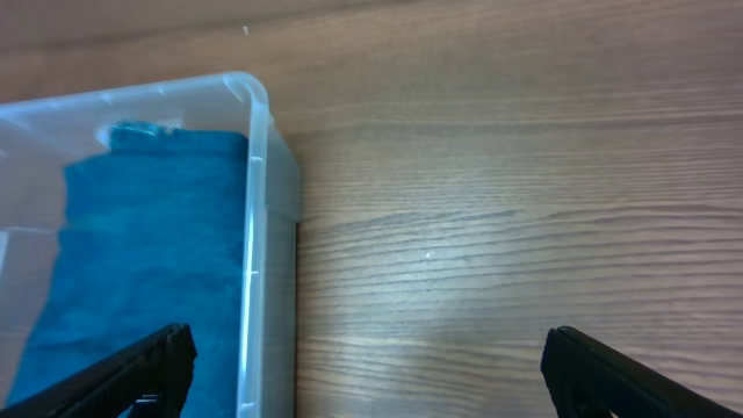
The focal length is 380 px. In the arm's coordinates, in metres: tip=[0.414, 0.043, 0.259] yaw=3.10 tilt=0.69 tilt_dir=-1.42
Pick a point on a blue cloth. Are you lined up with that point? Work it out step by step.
Blue cloth: pixel (148, 267)
Going straight down, the gripper lands at: (413, 313)
Error right in the image ≈ -0.193 m
Error up in the image ≈ 0.034 m
Image right, in the arm's axes = (cos(yaw), sin(yaw)) = (cos(3.10), sin(3.10)) = (-0.999, 0.042)
Image up, in the arm's axes = (-sin(yaw), cos(yaw)) = (-0.042, -0.999)
Move = error right · image right + error up · image up = -0.193 · (-0.999, 0.042) + 0.034 · (-0.042, -0.999) = (0.191, -0.042) m
Target = tip + move = (0.414, 0.043) + (0.191, -0.042) = (0.605, 0.001) m
Length of the move = √(0.191² + (-0.042)²) = 0.196 m
Lined up (within 0.02 m)? 0.196 ≥ 0.02, so no
